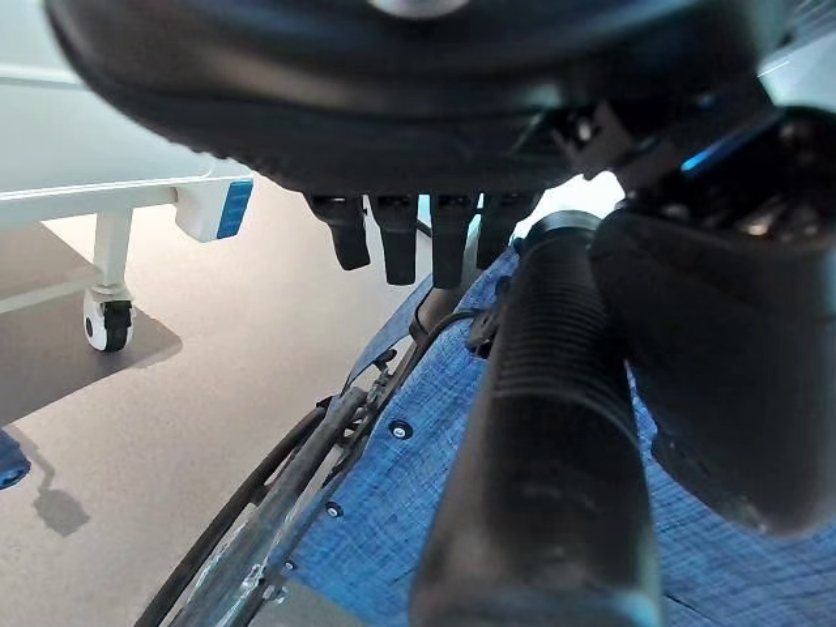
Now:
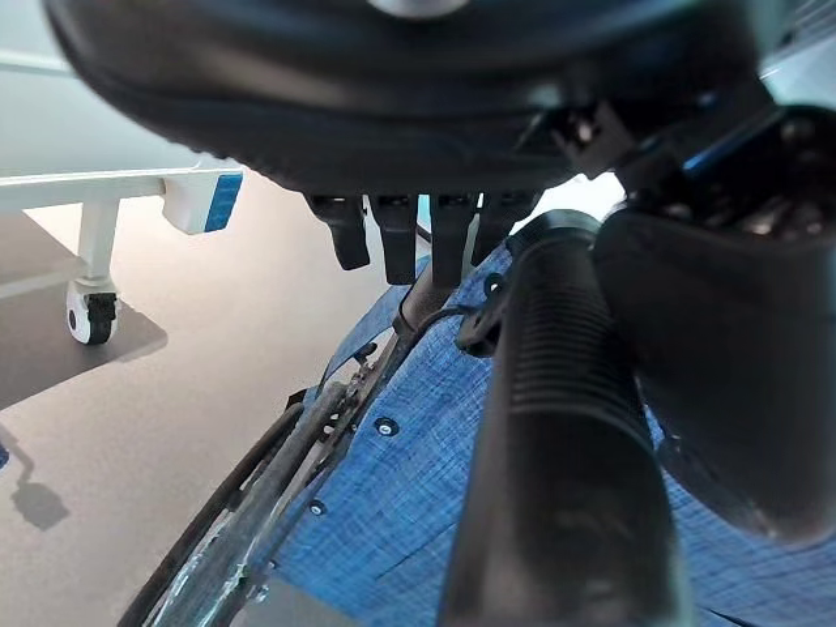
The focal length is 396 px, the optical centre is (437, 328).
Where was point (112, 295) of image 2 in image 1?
[128, 303]
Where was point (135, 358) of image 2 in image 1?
[150, 364]
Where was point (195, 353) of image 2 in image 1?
[209, 358]
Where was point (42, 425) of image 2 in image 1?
[61, 432]
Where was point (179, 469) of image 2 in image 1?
[196, 474]
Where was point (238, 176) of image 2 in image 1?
[248, 184]
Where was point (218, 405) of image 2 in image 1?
[233, 410]
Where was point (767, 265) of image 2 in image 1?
on the gripper
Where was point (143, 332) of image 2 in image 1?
[157, 338]
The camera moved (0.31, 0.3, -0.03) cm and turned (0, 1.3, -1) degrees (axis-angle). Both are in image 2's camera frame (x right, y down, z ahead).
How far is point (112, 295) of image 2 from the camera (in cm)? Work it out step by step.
Same point in image 1: (128, 303)
Lens distortion: small
With the camera's turn undone = (128, 303) rotated by (0, -1.3, 1) degrees = (114, 297)
Disparity in x = 114 - 112 = 2 px, too small to triangulate
Estimated depth ≈ 58.7 cm
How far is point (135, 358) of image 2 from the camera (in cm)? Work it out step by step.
Same point in image 1: (150, 364)
Lens distortion: small
With the camera's turn undone = (150, 364) rotated by (0, -1.3, 1) degrees = (135, 359)
Disparity in y = 359 - 358 = 1 px, too small to triangulate
Estimated depth ≈ 66.7 cm
